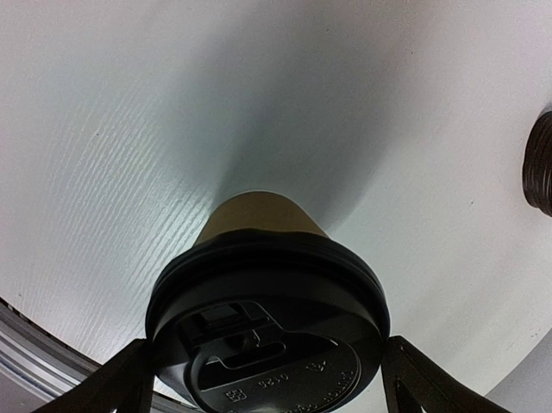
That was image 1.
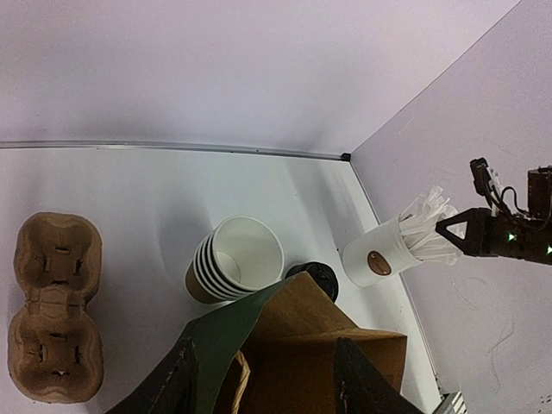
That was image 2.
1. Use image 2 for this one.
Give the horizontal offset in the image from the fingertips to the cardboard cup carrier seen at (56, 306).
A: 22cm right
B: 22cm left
B
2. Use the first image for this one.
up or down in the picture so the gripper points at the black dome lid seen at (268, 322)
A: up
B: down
A
